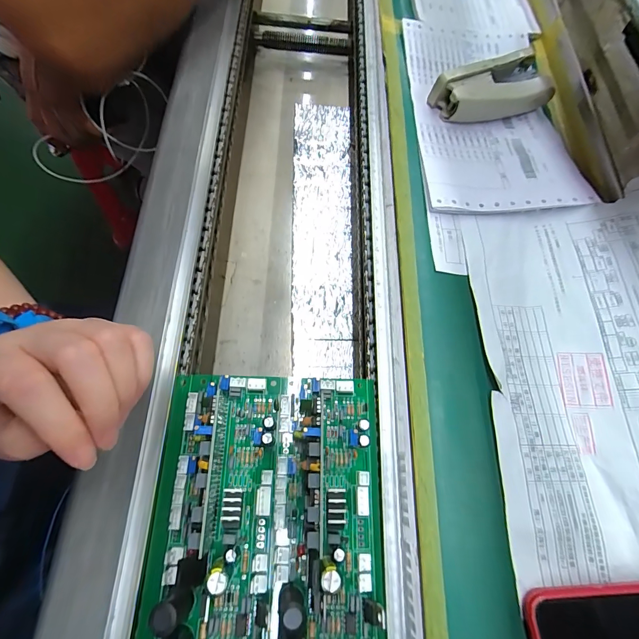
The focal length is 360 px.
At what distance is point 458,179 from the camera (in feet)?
0.991

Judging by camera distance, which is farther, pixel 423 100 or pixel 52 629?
pixel 423 100

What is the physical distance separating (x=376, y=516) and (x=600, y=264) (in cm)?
24.6

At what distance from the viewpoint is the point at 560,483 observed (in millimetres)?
226

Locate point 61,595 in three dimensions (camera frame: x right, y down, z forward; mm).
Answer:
(-134, 143, 187)

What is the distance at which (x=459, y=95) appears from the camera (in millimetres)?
315

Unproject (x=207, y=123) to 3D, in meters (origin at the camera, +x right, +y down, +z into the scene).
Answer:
(-0.100, -0.176, 0.322)

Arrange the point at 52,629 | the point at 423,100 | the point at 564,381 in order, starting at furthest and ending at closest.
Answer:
the point at 423,100
the point at 564,381
the point at 52,629

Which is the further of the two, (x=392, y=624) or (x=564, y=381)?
(x=564, y=381)

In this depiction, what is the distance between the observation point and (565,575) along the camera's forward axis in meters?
0.210

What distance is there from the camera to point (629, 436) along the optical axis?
0.757 feet

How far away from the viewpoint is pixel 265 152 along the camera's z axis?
0.453 m

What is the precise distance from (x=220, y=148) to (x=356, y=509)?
30.9 centimetres

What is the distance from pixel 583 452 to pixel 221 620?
0.241 meters

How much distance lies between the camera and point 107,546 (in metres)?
0.197

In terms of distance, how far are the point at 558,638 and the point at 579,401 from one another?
137 mm

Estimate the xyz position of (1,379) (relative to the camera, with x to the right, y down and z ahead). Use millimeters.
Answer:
(-120, 23, 136)

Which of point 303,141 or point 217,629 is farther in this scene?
point 303,141

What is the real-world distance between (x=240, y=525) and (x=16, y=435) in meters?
0.128

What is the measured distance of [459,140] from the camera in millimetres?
327

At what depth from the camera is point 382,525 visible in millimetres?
222

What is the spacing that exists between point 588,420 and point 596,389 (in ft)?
0.072

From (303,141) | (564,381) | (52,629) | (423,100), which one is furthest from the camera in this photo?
(303,141)
